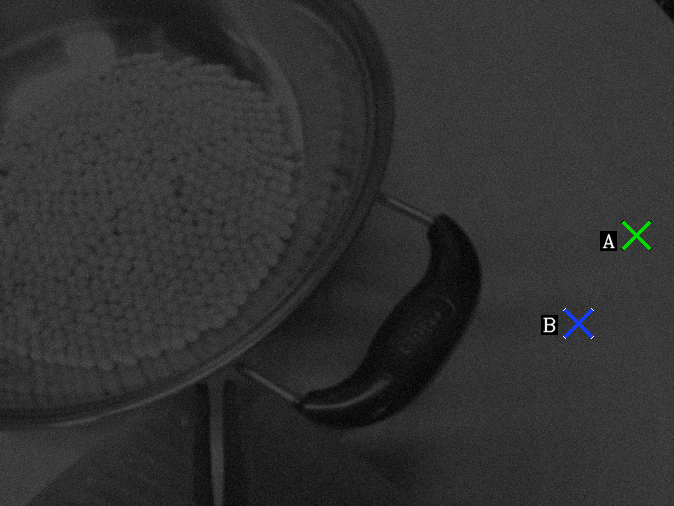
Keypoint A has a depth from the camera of 24.2cm.
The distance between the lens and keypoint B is 22.2cm.
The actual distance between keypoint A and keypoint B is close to 6.5cm.
